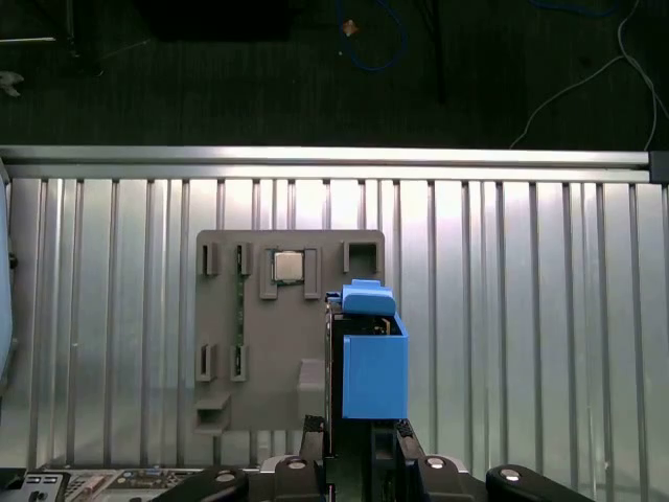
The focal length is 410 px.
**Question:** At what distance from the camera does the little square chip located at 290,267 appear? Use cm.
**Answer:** About 44.1 cm.

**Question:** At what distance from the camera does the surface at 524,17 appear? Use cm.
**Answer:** About 132.3 cm.

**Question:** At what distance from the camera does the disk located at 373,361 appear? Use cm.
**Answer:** About 12.4 cm.

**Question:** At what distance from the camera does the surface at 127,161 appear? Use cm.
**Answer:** About 46.7 cm.

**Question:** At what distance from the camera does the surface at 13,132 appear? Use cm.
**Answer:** About 126.8 cm.

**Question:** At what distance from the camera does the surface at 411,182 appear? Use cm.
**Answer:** About 46.9 cm.

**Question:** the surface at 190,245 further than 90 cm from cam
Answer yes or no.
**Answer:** No

